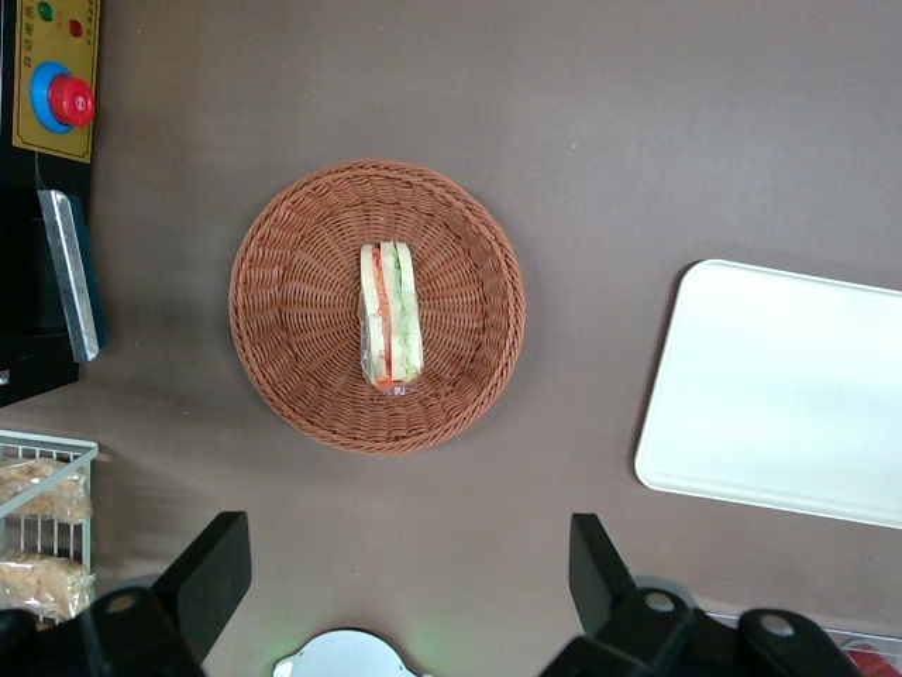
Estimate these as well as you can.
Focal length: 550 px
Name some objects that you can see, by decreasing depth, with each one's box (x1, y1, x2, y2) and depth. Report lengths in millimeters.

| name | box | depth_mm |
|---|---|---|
| white wire rack | [0, 430, 99, 570] | 649 |
| wrapped sandwich | [0, 550, 94, 622] | 618 |
| white rectangular tray | [636, 260, 902, 529] | 603 |
| wrapped sandwich | [0, 457, 92, 525] | 603 |
| brown wicker basket | [230, 159, 524, 454] | 578 |
| black machine | [0, 0, 106, 406] | 545 |
| red emergency stop button | [48, 75, 94, 127] | 497 |
| wrapped sandwich | [361, 241, 423, 395] | 494 |

